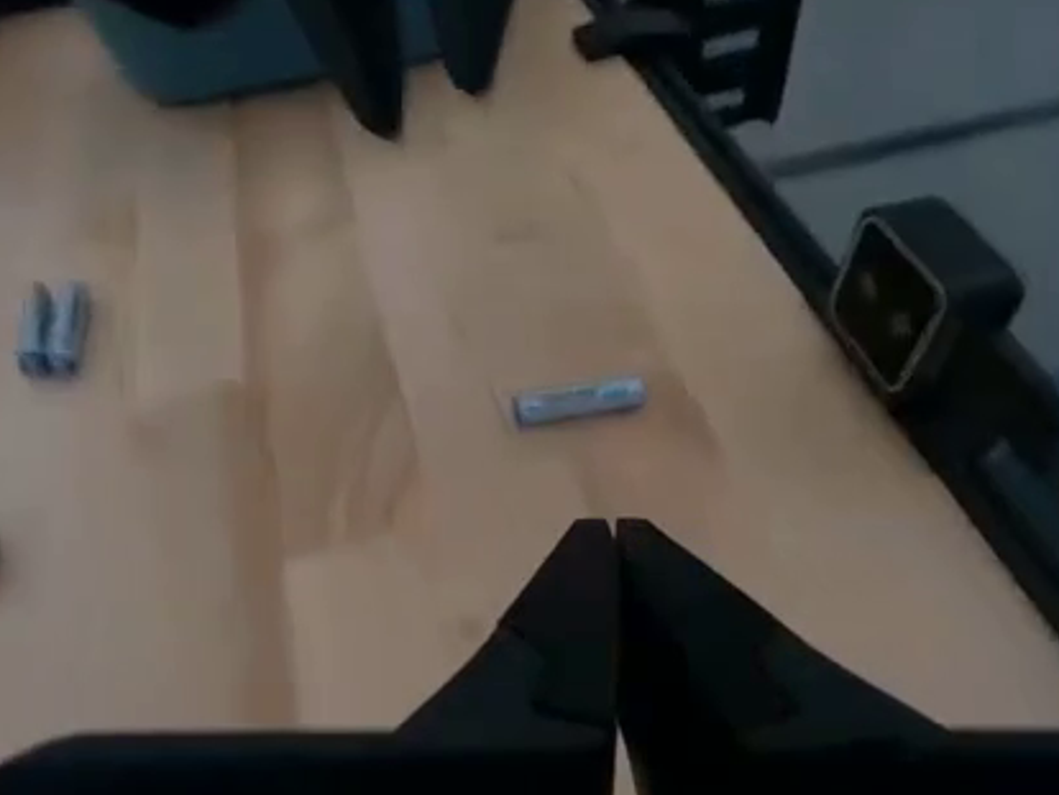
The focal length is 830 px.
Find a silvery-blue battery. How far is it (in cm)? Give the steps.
Pixel: (612, 394)
Edge pixels: (515, 411), (647, 390)
Apparent size = √((647 − 515)² + (411 − 390)²) = 134 px
Real size ≈ 4.4 cm
Depth = focal length × real size ÷ apparent size = 830 × 4.4 ÷ 134 = 27.3 cm
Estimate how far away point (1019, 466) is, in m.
0.242
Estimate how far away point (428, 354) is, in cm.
29.7
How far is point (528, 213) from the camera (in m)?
0.345
